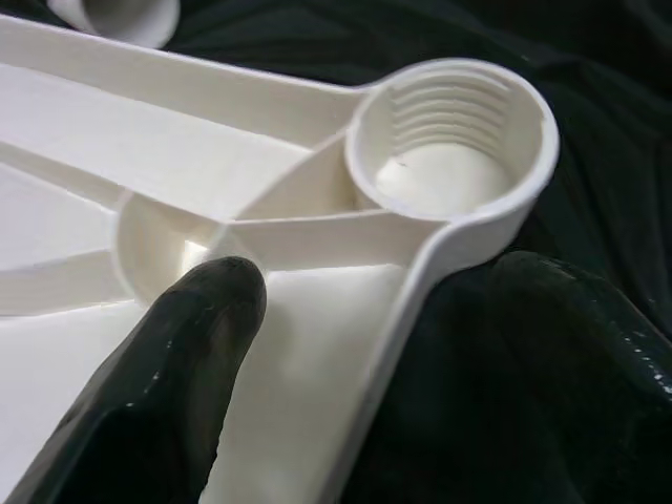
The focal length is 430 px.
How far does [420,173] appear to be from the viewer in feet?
0.464

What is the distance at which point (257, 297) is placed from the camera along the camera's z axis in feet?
0.305

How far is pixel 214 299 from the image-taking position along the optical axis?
0.240 feet

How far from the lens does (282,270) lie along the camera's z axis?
13.4 centimetres

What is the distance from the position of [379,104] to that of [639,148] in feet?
0.296

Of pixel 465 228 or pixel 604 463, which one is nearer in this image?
pixel 604 463

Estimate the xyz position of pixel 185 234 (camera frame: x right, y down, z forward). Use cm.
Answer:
(-5.3, -0.5, 14.7)

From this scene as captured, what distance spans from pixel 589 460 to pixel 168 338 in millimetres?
66

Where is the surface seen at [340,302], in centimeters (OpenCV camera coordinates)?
(0.0, 1.6, 12.5)

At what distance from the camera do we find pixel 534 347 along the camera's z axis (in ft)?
0.266

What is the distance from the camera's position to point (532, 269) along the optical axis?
8.3 cm

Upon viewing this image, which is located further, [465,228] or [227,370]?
[465,228]

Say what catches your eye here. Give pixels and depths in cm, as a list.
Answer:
- threaded leg socket (452,135): 14.2 cm

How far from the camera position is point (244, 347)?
86mm

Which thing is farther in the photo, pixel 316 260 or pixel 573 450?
pixel 316 260

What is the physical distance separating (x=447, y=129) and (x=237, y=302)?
0.095 m

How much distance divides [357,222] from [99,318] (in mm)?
92

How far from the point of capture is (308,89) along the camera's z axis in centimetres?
14.0
